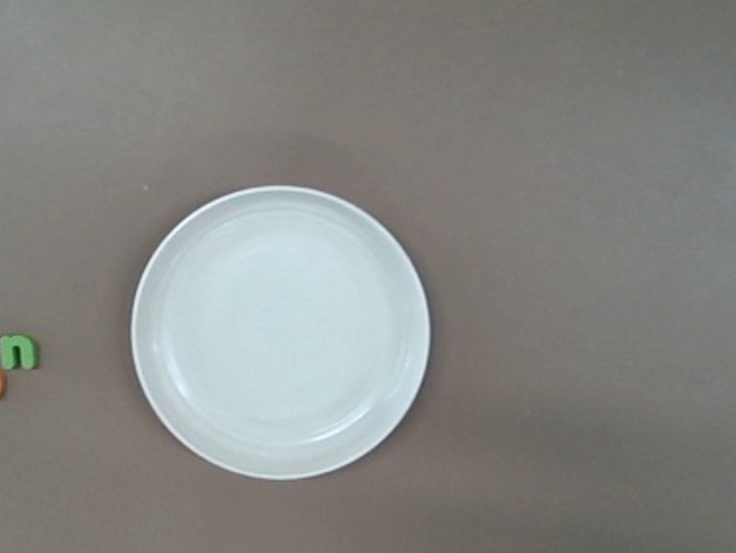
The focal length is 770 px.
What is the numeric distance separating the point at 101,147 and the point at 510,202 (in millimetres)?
277

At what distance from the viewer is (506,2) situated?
0.516m

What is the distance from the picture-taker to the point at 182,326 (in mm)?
517

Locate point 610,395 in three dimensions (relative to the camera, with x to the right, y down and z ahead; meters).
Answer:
(0.167, 0.084, 0.548)

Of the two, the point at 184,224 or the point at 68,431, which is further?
the point at 68,431

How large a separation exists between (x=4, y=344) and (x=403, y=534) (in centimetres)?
31.7

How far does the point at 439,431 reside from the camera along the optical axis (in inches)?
21.37

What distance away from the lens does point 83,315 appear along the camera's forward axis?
51.7 centimetres

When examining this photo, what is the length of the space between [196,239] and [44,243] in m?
0.110

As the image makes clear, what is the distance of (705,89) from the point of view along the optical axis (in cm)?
53.0

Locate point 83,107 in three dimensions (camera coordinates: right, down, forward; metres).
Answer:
(-0.191, -0.114, 0.503)

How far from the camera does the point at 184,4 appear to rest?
50.1 centimetres

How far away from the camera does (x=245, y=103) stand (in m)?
0.511

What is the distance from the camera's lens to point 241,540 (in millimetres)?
542

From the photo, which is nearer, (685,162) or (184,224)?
(184,224)

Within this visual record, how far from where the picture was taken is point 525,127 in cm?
52.5

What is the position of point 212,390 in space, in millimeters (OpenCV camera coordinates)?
(-110, 80, 525)

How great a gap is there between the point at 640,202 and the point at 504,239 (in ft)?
0.301

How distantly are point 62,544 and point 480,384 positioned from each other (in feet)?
1.081

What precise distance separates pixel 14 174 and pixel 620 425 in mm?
455
